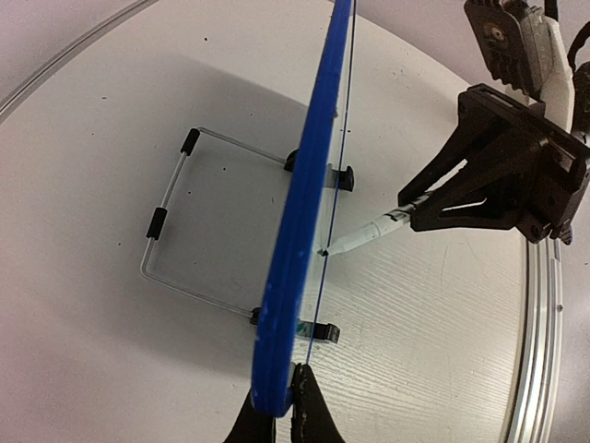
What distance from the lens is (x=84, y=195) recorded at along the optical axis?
0.820ft

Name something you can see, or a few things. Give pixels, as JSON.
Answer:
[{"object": "wire stand", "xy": [156, 223]}]

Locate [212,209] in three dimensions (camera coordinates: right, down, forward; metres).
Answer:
(-0.068, -0.006, 0.281)

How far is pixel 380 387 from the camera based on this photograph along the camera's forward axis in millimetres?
249

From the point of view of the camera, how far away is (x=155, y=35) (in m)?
0.36

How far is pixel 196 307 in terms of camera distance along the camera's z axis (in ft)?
0.79

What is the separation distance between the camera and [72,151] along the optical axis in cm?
26.3

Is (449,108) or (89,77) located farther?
(449,108)

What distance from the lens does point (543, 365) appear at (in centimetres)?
29.6

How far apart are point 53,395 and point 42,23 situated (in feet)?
1.42

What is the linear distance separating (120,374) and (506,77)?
32.3 centimetres

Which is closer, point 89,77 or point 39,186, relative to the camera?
point 39,186

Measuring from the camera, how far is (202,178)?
0.953 feet

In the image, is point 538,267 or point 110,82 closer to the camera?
point 110,82

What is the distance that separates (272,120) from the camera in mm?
345

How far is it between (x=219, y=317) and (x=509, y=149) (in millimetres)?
234

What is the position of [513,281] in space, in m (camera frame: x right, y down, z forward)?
(0.315, 0.091, 0.352)

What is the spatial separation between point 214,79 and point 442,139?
1.097 feet
